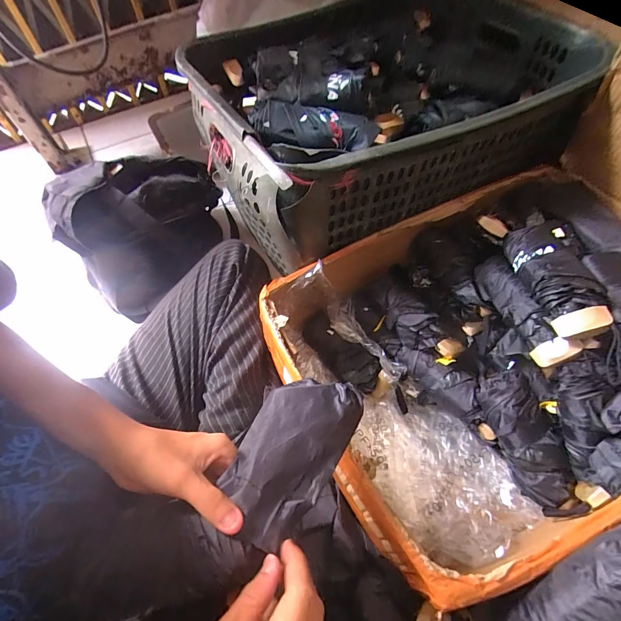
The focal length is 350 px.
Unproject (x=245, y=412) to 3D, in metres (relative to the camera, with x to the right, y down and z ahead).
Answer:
(-0.088, 0.137, 0.464)

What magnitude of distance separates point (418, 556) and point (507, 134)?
0.514m

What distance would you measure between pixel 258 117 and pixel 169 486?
398mm

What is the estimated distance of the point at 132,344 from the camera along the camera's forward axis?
0.498m

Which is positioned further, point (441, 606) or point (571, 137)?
point (571, 137)

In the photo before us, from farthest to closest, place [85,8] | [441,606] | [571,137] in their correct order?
[85,8], [571,137], [441,606]

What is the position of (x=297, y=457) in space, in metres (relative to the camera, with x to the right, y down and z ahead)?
(-0.011, 0.121, 0.286)

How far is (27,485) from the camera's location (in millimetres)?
245

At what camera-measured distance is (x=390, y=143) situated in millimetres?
402

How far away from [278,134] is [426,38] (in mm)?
336

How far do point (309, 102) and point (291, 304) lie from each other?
10.43 inches

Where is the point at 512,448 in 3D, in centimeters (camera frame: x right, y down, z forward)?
(24.9, 17.1, 44.7)

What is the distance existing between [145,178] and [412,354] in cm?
51.4

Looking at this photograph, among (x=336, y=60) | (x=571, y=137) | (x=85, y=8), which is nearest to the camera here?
(x=336, y=60)

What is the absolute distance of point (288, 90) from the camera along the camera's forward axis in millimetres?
422

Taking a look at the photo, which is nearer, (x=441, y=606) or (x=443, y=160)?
(x=441, y=606)

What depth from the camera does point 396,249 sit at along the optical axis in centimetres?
58.6

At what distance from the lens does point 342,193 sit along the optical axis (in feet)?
1.445

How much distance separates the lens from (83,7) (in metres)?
0.799

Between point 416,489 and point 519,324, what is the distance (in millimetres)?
265

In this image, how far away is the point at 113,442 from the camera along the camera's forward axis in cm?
26.6

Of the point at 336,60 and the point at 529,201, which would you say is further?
the point at 529,201

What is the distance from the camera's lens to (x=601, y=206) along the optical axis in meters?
0.531
